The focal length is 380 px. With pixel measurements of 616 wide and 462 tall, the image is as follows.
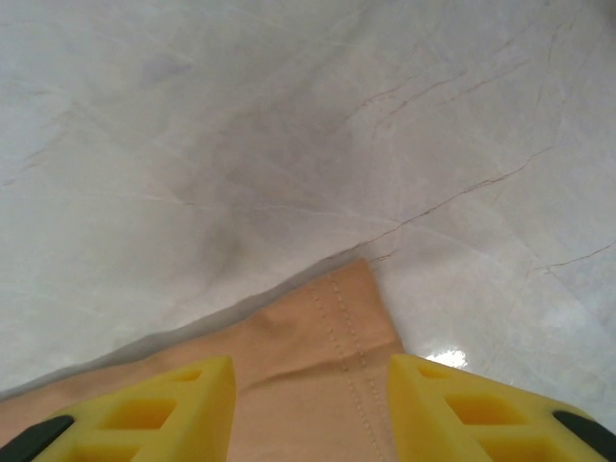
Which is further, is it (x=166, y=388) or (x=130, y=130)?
(x=130, y=130)

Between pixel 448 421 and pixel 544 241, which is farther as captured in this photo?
pixel 544 241

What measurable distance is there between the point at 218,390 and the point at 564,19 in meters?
0.129

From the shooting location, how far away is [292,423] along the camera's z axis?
0.127 meters

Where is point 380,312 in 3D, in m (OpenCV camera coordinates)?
(0.024, 0.025, 0.118)

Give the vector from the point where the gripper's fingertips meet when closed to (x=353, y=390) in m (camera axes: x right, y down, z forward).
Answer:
(0.015, 0.017, 0.031)

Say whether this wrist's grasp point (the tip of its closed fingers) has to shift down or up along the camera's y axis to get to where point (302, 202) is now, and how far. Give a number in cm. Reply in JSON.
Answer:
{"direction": "up", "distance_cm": 4.4}

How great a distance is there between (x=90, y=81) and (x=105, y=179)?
27mm

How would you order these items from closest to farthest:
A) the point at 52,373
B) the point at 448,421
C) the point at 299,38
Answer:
the point at 448,421, the point at 299,38, the point at 52,373

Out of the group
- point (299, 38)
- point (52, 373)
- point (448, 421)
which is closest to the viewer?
point (448, 421)

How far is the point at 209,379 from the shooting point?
3.02 inches

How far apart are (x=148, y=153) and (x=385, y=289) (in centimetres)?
8.1

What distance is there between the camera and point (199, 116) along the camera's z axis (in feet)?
0.345

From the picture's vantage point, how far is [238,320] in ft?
0.389

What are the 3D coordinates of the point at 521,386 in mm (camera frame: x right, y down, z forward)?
(73, 52, 126)

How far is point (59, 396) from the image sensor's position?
0.122 m

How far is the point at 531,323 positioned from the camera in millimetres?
121

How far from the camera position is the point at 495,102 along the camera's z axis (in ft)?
0.347

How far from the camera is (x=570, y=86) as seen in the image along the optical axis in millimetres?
105

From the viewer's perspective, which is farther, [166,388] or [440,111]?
[440,111]

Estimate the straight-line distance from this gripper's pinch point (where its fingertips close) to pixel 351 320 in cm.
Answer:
3.0

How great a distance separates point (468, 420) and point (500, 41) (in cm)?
9.6

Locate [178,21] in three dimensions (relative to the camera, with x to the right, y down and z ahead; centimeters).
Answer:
(-3.3, -5.6, 10.0)

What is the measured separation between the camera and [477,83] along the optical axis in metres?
0.105

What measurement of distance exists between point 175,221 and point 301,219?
3.7cm

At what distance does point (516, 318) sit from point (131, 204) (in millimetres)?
124

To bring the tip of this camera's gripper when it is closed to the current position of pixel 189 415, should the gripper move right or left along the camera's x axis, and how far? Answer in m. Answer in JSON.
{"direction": "left", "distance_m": 0.021}
